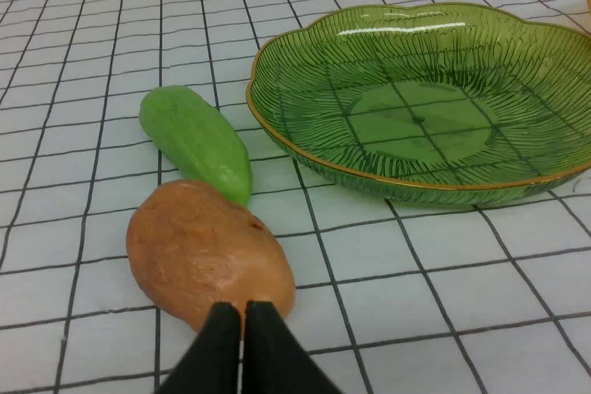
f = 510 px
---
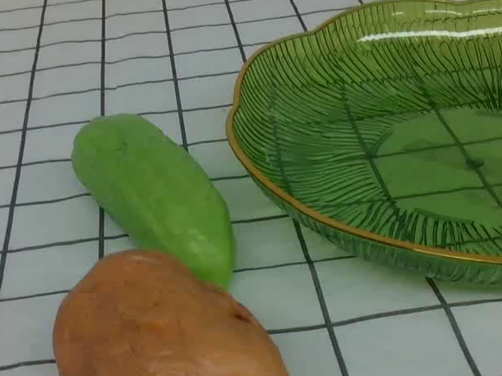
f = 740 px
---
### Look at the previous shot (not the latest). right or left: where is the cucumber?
Left.

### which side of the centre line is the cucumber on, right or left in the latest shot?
Left.

